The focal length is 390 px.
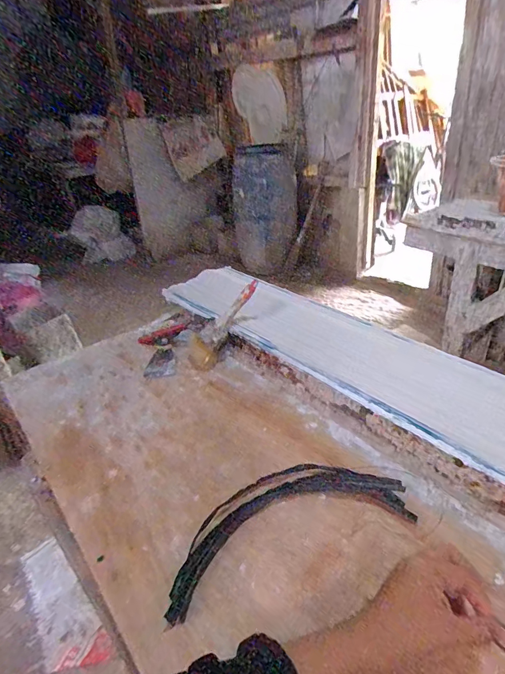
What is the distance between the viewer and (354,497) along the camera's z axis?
496mm

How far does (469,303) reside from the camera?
137.8 centimetres

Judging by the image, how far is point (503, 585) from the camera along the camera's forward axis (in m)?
0.40

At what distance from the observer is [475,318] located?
4.560 feet

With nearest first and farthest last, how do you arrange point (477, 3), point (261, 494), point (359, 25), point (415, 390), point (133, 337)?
point (261, 494), point (415, 390), point (133, 337), point (477, 3), point (359, 25)

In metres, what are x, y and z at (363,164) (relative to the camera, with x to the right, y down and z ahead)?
(0.740, -1.147, 2.606)

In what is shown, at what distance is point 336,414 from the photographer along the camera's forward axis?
0.62m

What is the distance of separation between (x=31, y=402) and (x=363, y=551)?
2.013ft

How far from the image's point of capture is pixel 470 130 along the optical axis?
1994 millimetres

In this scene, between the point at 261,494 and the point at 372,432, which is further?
the point at 372,432

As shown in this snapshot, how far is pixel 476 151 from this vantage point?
1.99 m

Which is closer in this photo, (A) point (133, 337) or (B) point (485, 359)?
(A) point (133, 337)

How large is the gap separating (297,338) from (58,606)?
110.4 centimetres

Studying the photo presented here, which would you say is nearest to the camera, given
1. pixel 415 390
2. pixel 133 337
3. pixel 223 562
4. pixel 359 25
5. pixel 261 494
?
pixel 223 562

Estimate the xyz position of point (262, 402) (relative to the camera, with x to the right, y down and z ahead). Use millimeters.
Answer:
(17, 112, 672)

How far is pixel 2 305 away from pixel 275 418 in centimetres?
178.9

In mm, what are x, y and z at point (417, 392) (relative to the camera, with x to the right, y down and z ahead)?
(242, 82, 573)

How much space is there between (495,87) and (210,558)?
2.28 m

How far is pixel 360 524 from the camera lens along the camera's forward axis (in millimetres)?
468

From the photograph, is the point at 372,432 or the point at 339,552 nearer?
the point at 339,552

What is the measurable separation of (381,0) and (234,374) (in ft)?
7.91

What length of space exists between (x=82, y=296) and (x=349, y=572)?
2.47 meters

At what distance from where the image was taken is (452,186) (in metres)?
2.20
